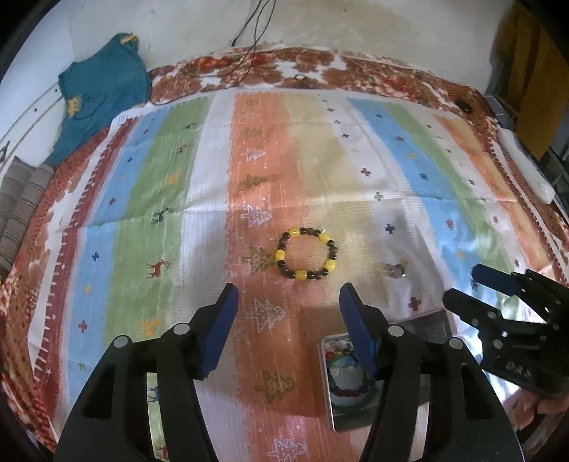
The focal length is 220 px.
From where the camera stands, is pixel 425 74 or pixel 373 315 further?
pixel 425 74

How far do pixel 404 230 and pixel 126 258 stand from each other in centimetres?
41.3

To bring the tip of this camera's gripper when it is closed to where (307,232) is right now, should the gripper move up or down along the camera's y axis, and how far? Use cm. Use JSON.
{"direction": "up", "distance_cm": 3.7}

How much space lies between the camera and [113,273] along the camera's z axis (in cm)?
23.5

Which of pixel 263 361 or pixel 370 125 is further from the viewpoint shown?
pixel 370 125

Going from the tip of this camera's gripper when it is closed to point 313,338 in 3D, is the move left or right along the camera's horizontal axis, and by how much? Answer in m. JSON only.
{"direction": "right", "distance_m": 0.028}

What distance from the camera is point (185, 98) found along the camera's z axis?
489 mm

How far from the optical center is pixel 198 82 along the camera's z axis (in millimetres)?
544

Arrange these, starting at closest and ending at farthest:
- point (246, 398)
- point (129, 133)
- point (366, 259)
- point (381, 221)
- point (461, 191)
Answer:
point (246, 398), point (366, 259), point (381, 221), point (461, 191), point (129, 133)

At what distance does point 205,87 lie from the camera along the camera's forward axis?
530 millimetres

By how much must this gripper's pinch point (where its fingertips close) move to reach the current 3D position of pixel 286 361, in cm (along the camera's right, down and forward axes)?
(-0.1, 9.9, 7.3)

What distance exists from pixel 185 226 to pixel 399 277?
30.0 centimetres

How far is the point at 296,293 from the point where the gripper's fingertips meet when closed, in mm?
122

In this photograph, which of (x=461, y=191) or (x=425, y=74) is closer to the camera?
(x=461, y=191)

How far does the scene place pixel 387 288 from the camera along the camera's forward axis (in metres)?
0.255

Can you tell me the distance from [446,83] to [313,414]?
1.278 meters

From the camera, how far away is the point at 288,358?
0.205 metres

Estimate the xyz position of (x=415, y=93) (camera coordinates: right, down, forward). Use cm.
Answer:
(48.8, -53.8, 60.2)

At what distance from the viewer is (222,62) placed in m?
0.601

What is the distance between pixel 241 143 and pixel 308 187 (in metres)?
0.163

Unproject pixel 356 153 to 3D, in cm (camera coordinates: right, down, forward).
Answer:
(12.8, -15.4, 38.1)

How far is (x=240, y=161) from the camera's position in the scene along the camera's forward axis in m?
0.354

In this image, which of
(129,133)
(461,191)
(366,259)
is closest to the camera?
(366,259)

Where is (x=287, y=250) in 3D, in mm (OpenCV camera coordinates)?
(-1, 20, 277)

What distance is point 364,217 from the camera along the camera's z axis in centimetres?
30.5

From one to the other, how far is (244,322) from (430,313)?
0.652ft

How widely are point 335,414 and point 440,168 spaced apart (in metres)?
0.506
